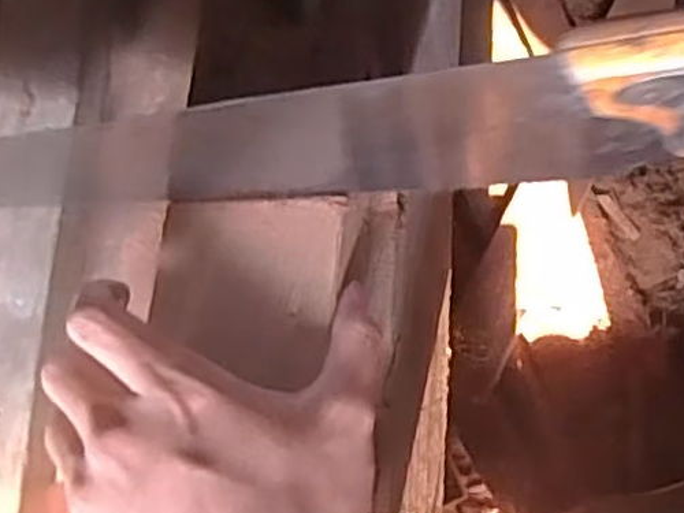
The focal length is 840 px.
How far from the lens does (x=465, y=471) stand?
0.741 metres

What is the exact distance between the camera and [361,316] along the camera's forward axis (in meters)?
0.355

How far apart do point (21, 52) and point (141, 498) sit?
0.281 meters

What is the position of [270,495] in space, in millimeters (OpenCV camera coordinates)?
(-21, 83, 305)

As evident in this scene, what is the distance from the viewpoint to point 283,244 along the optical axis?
0.374 meters

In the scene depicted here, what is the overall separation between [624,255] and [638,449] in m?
0.177

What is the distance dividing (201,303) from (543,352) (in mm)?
417

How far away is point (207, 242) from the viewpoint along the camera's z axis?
38.3 cm

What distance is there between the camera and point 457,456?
748 mm

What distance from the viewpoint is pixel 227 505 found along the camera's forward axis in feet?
0.997

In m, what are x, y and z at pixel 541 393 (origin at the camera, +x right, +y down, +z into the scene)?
(0.170, 0.117, 0.693)

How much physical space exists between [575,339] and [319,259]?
16.43 inches

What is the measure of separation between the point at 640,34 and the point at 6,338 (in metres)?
0.328

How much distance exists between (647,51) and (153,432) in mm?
214

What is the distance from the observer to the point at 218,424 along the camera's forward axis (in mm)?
318

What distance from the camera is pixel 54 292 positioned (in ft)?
1.468

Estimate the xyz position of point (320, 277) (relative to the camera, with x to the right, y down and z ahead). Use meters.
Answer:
(-0.006, 0.009, 0.364)

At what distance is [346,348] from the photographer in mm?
343
